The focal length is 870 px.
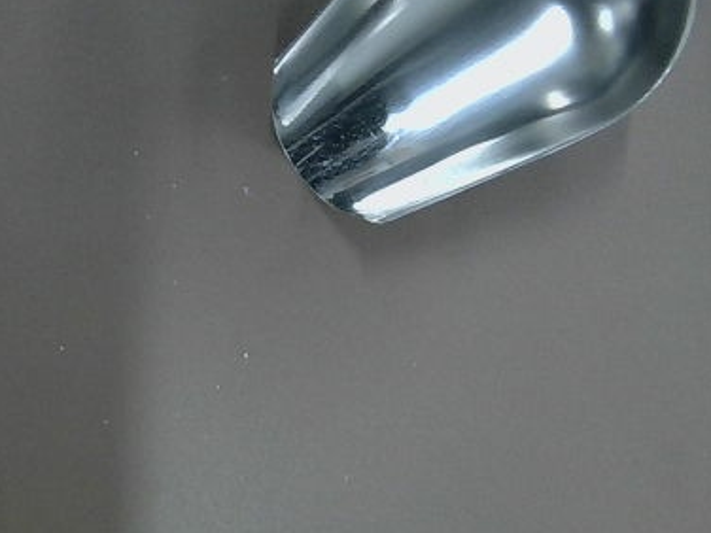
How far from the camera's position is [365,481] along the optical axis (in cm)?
34.5

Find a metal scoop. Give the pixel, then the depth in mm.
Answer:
(492, 36), 313 mm

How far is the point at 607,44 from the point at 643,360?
124 mm

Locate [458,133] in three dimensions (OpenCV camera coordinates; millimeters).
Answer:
(36, -48, 319)

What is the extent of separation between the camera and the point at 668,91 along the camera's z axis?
0.35 m

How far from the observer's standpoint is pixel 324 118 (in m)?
0.32

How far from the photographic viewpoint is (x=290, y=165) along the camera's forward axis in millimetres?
336

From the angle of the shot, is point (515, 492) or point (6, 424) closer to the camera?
point (6, 424)

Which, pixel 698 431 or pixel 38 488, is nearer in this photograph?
pixel 38 488

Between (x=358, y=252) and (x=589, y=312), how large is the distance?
0.306ft

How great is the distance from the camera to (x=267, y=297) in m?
0.34

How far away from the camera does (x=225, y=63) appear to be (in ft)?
1.09

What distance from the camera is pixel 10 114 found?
322 mm

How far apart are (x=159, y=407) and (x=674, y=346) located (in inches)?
7.98

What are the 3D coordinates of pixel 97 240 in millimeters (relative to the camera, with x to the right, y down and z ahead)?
(-99, -10, 328)

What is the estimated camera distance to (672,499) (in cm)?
36.0

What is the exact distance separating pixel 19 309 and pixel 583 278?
21.9cm

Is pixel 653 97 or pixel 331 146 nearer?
pixel 331 146
